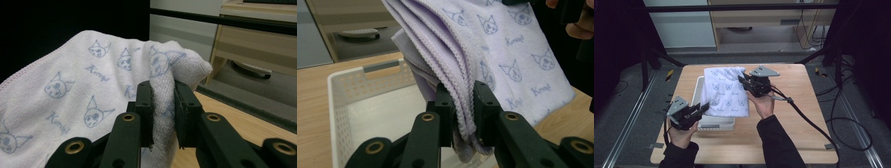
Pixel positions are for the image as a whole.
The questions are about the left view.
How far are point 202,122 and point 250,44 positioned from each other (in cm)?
137.3

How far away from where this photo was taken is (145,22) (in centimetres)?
140.4

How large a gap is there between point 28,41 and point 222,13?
1274 millimetres

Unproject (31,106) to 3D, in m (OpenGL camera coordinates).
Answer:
(-0.099, -0.019, -0.128)

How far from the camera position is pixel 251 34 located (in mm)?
1128

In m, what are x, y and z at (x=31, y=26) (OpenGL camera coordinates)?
(-0.593, 0.288, -0.765)

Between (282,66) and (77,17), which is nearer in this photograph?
(77,17)

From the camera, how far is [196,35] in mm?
1359

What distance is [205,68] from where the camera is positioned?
9.9 centimetres

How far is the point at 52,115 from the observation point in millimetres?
124

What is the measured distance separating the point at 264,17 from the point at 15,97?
1.326 metres

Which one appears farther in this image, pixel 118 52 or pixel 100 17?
pixel 100 17

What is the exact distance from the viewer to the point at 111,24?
114.3 cm

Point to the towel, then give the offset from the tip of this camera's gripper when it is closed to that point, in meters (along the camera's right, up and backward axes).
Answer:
(80, 91), offset (-0.067, 0.000, -0.018)

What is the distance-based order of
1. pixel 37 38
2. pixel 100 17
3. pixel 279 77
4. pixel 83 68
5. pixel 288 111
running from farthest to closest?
pixel 279 77 > pixel 288 111 > pixel 100 17 > pixel 37 38 > pixel 83 68

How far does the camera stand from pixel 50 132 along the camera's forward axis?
119 millimetres

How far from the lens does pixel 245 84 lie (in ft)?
5.012

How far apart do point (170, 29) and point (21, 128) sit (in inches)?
58.98
